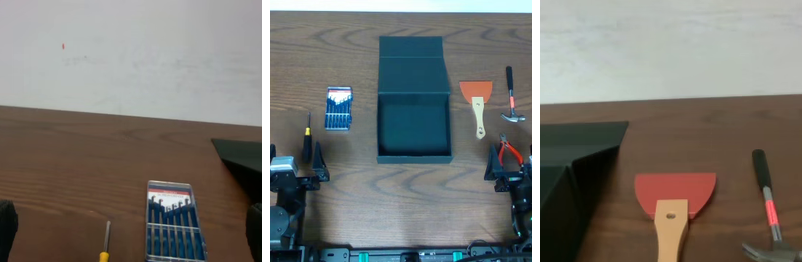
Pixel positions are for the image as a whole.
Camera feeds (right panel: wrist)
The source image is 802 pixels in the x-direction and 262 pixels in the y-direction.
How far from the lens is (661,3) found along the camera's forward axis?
528 millimetres

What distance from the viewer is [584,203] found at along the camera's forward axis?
336 millimetres

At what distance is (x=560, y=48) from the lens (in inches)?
23.04

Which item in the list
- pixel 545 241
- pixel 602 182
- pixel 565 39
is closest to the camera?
pixel 545 241

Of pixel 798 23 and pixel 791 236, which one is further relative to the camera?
pixel 798 23

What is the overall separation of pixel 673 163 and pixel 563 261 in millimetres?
196

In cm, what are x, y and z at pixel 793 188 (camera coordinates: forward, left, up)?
(36.3, -14.2, -6.7)

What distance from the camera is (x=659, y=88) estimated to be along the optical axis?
60.3cm

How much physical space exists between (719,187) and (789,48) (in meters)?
0.313

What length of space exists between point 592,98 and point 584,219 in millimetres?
344

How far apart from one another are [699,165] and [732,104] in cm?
19.5

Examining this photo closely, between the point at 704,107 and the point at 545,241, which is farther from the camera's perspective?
the point at 704,107

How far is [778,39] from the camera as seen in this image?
1.797 feet

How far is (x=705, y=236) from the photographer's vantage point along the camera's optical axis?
1.022 feet

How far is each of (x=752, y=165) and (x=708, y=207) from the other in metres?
0.098

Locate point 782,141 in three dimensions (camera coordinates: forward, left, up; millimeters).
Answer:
(453, -161, -16)

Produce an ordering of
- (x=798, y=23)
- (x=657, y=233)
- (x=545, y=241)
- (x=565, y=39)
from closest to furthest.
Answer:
(x=545, y=241)
(x=657, y=233)
(x=798, y=23)
(x=565, y=39)

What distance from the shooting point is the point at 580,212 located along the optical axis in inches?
12.43

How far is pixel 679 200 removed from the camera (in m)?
0.339

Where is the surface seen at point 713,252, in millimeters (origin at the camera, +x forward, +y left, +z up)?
(294, -40, -114)

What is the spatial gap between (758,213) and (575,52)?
0.431m

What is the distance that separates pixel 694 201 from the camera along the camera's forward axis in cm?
34.0
